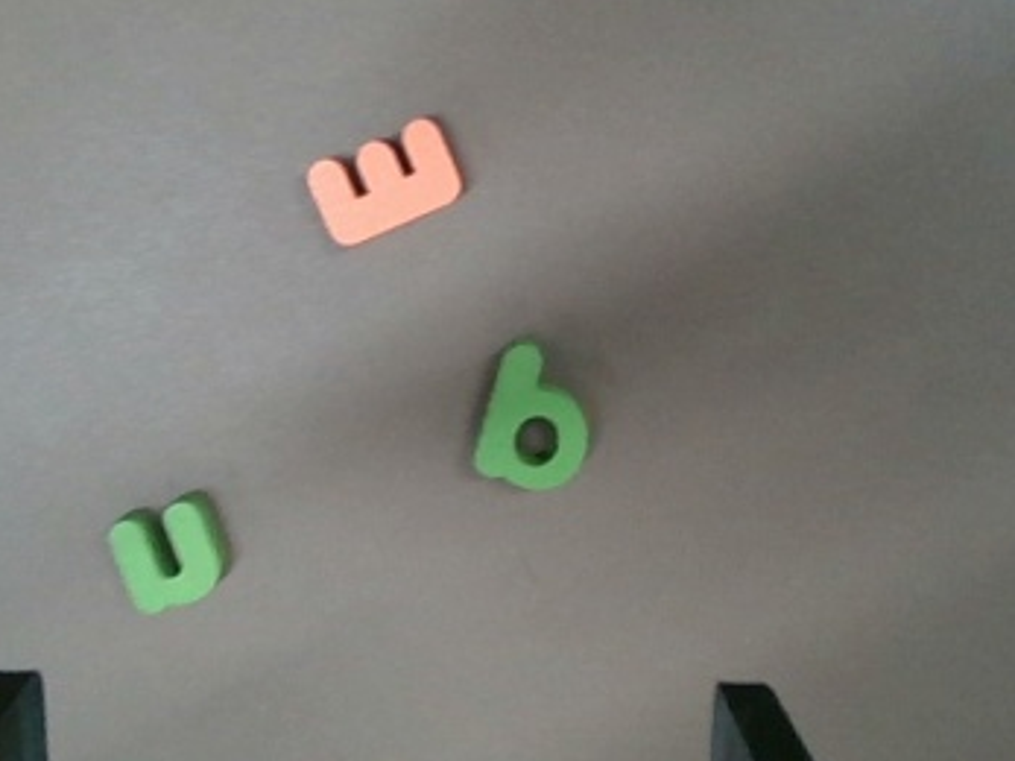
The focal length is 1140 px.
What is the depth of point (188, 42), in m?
0.261
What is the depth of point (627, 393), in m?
0.269
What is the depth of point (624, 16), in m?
0.257
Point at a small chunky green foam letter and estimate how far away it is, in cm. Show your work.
Position in the image: (536, 434)
Endpoints: (490, 404), (589, 433)
Span in pixels = √((589 - 490)² + (433 - 404)²) = 103 px
True span ≈ 2.4 cm
Depth = focal length · true span / span in pixels = 1140 · 2.4 / 103 = 26.6 cm
